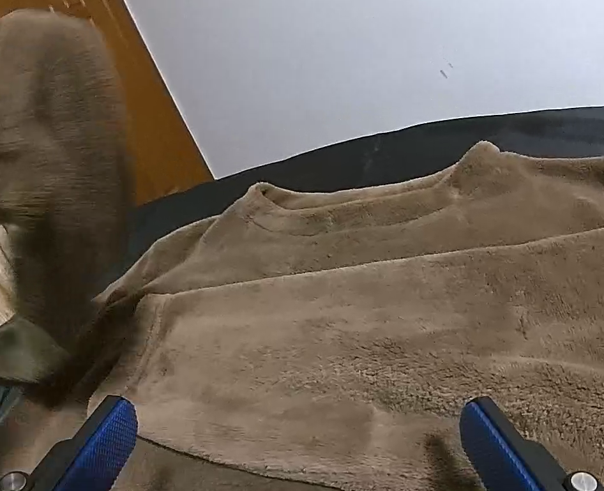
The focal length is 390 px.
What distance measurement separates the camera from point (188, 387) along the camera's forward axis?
0.720 feet

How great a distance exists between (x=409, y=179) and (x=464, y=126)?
12.6cm

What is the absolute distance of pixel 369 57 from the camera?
1443 mm

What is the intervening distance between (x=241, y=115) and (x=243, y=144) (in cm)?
15.3

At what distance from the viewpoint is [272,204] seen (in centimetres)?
38.2

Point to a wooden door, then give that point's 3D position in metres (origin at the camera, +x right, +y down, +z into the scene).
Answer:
[144, 105], at (-0.745, -0.684, 1.702)

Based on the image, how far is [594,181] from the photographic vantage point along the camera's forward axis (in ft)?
0.746

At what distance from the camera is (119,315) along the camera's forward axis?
32.4cm

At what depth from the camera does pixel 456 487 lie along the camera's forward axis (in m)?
0.116

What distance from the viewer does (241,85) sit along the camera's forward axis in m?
1.676

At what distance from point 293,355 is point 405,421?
0.245 feet

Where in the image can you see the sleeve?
(53, 166)

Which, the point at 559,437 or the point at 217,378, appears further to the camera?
the point at 217,378

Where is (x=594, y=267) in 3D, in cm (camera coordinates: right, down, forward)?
(15.3, 0.7, 16.5)

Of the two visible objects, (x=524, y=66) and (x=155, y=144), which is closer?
(x=524, y=66)

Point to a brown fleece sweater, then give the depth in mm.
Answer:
(417, 318), 197 mm

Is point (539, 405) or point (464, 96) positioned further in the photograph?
point (464, 96)

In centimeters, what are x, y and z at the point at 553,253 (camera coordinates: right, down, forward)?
(13.9, 0.2, 18.7)

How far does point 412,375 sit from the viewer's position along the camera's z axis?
0.542ft

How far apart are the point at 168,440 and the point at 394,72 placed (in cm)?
156.0
